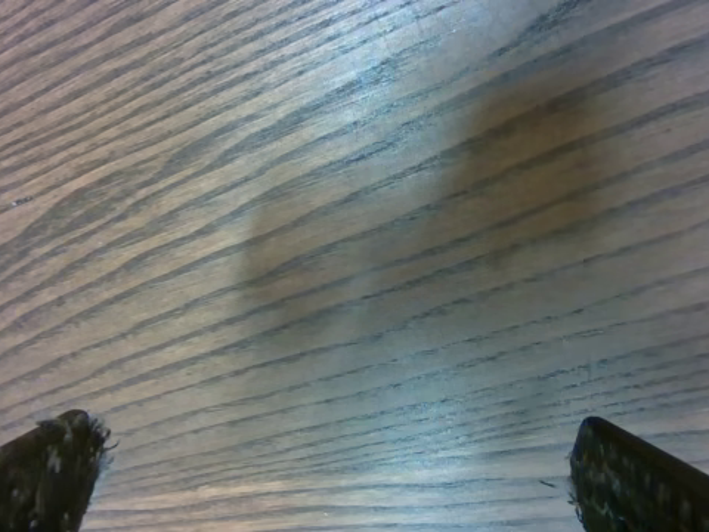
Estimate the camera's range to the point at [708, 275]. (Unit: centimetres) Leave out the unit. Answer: 12.2
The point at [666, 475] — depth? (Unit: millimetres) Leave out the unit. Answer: 70
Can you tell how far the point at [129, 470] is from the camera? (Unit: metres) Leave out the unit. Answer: 0.189
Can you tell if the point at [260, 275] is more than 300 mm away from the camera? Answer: No.
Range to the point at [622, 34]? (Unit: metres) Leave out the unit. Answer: 0.109
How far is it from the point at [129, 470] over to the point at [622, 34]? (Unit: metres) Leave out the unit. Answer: 0.218
